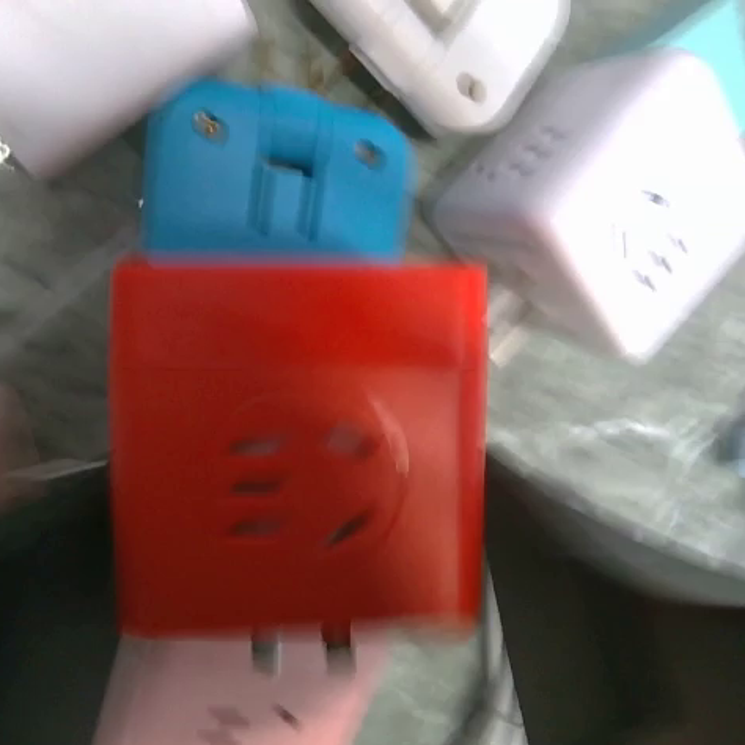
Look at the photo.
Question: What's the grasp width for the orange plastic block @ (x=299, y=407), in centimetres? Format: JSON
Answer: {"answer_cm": 6.0}

